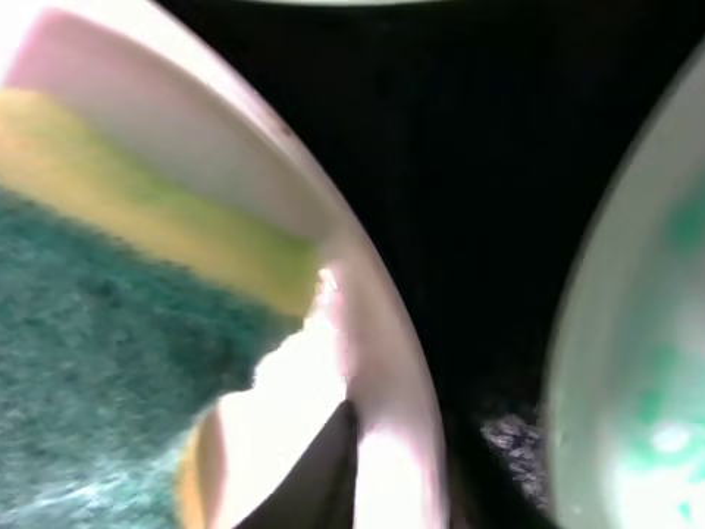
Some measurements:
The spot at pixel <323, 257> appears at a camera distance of 0.08 m.
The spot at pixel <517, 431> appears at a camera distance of 0.08 m.
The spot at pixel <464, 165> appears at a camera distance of 0.07 m.
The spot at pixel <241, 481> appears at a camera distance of 0.10 m.
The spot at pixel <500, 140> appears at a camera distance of 0.07 m.
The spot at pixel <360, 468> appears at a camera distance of 0.09 m.
